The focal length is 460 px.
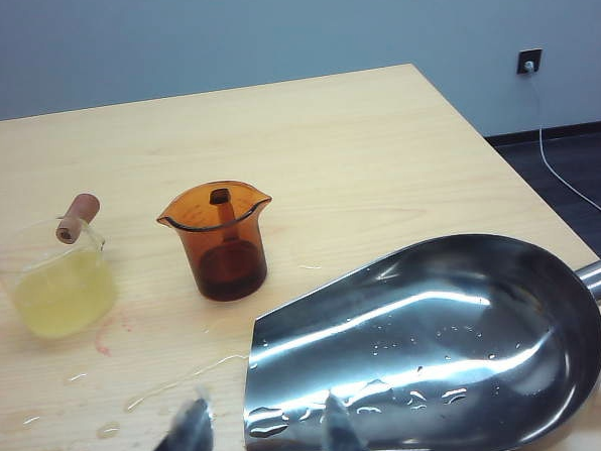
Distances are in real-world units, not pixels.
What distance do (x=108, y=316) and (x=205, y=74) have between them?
1292mm

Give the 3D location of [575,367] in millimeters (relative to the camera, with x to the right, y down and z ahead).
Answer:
(122, 63, 202)

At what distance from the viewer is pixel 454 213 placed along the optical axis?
1.174ft

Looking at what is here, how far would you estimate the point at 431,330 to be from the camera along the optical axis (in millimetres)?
253

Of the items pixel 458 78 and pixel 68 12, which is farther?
pixel 458 78

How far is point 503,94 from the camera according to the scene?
176.3cm

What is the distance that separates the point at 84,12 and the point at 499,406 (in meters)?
1.518

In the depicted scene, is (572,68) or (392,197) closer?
(392,197)

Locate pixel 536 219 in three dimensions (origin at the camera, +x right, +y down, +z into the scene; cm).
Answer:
(17.6, -0.4, 33.9)

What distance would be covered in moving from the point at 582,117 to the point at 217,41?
4.840ft

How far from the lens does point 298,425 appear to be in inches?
8.81

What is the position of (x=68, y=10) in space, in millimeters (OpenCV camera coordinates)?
(-671, -621, 1346)

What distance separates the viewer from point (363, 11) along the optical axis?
1.464 metres

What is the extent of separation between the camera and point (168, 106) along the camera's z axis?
64.2 centimetres

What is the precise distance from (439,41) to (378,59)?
0.783 feet

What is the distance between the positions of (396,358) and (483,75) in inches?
67.49

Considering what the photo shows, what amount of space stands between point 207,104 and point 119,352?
42.6cm

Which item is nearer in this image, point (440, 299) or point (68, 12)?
point (440, 299)

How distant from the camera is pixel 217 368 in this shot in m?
0.263

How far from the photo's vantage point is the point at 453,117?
0.505 m

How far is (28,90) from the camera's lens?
58.03 inches

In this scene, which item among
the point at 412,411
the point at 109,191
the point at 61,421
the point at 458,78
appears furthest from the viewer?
the point at 458,78

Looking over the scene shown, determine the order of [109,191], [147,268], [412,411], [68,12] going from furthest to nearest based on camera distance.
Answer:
[68,12]
[109,191]
[147,268]
[412,411]
